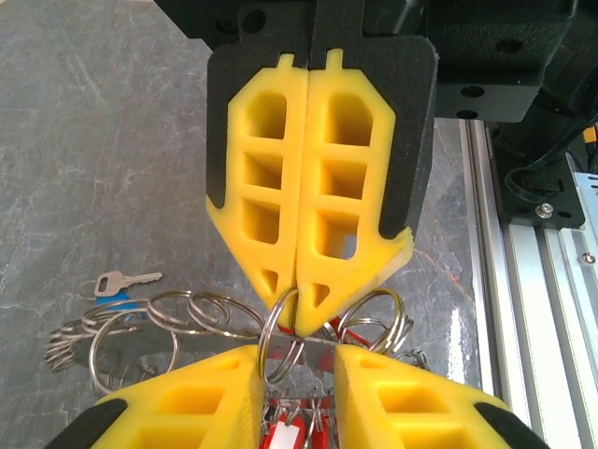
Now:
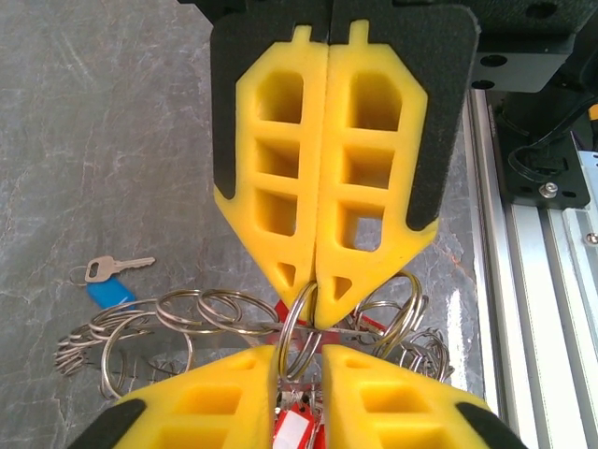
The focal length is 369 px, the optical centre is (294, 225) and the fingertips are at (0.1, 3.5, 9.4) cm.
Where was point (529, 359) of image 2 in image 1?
[527, 377]
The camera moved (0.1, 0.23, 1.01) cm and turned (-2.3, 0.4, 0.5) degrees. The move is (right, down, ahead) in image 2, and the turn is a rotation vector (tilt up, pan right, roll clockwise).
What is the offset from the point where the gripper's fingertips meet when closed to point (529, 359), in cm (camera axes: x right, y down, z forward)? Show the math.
Same point in image 1: (527, 377)
Lens distortion: small
Without the rotation = (527, 377) rotated by (2.3, -0.4, -0.5) degrees = (521, 357)
Disparity in x = 521 - 529 = -8 px, too small to triangulate
Depth ≈ 25.3 cm
Right of the camera ≈ 16.3 cm
Down from the camera ≈ 9.3 cm
From the fingertips = (right, down, depth) - fingertips = (16.3, 9.3, 25.3) - (0.1, 3.5, 9.4) = (16.2, 5.8, 15.9) cm
Is that point where the fingertips would close? no
